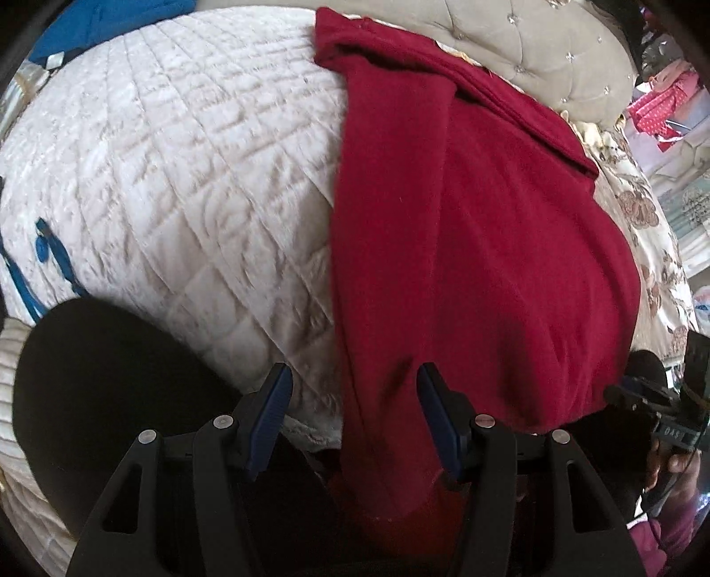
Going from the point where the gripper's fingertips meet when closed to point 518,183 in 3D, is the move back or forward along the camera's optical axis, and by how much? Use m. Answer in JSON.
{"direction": "forward", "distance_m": 0.039}

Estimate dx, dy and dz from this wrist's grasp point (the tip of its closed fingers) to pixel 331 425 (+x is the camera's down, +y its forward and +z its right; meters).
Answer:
(0.037, 0.010, -0.013)

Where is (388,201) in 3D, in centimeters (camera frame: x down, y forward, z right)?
(-4.7, 12.9, 1.7)

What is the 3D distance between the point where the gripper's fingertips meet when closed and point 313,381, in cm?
2.1

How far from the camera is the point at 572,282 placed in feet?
0.507

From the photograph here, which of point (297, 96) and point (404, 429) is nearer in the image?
point (404, 429)

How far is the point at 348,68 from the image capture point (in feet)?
0.567

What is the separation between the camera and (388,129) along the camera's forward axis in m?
0.146

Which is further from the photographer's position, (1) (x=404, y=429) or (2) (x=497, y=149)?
(2) (x=497, y=149)

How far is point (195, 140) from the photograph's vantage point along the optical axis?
4.88 inches

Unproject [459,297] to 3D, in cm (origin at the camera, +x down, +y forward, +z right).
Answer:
(0.0, 12.9, 5.2)

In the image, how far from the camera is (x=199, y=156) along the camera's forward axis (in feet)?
0.400

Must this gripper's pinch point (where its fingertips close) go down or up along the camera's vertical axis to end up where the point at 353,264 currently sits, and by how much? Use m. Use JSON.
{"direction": "up", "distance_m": 0.049}

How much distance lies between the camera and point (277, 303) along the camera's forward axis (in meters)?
0.120

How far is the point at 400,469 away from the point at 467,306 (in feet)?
0.280

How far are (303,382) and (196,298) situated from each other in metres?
0.066

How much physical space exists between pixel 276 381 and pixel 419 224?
0.095 meters

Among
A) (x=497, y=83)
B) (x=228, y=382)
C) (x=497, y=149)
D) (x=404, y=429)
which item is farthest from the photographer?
(x=497, y=83)

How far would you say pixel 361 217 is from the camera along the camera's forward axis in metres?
0.126

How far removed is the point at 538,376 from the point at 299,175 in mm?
171

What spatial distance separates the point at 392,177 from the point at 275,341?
10.2 cm

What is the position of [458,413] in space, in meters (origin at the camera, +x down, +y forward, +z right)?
(0.036, 0.076, 0.032)

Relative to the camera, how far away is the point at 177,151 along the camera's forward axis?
0.391ft

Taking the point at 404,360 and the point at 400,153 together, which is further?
the point at 400,153

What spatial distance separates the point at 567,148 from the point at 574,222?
0.164m

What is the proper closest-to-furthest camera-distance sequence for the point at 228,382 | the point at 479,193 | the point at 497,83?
1. the point at 228,382
2. the point at 479,193
3. the point at 497,83

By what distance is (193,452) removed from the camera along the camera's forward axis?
0.199ft
